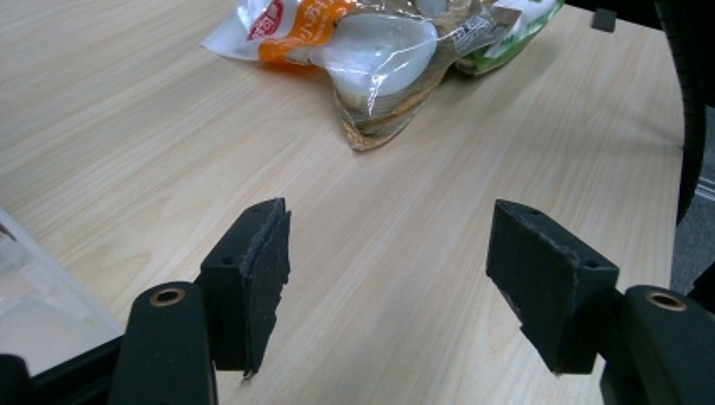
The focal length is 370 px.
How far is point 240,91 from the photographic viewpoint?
27.5 cm

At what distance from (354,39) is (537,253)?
0.753ft

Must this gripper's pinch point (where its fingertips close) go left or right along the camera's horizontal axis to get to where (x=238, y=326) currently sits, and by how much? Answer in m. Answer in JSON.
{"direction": "left", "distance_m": 0.033}

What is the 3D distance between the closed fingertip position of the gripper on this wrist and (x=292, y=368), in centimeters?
8.8

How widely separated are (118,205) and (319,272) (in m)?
0.124

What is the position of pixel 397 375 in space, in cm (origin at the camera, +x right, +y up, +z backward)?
(1.7, -7.5, -15.9)

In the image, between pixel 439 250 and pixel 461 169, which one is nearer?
pixel 439 250

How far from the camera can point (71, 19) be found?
32.9 centimetres

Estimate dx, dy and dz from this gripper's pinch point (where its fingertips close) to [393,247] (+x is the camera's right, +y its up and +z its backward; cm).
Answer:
(1.0, -1.7, -8.5)

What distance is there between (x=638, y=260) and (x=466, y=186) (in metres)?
0.101

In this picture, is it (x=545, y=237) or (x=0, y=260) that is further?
(x=0, y=260)

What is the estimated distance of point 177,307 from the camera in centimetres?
6.5

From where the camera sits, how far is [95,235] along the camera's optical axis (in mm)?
195

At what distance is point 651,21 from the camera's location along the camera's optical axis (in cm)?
39.1

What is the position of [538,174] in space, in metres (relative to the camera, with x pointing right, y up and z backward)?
(0.117, 0.018, -0.237)

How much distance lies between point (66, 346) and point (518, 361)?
0.661ft

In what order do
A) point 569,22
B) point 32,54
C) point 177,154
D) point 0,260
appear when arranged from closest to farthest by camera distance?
point 0,260
point 177,154
point 32,54
point 569,22

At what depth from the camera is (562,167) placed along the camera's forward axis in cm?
24.1

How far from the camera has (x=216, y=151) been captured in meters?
0.237

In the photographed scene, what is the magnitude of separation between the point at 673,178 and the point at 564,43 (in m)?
0.169

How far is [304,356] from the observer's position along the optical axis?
0.162 m

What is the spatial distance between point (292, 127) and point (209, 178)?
2.59 inches

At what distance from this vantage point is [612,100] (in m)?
0.290

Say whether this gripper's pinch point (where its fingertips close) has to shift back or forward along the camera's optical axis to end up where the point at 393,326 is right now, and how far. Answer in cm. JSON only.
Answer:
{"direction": "forward", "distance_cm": 5.9}

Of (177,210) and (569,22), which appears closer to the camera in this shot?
(177,210)

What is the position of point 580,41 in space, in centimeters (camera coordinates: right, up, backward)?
(21.2, 15.3, -34.5)

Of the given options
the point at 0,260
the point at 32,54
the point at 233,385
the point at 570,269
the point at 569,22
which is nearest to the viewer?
the point at 570,269
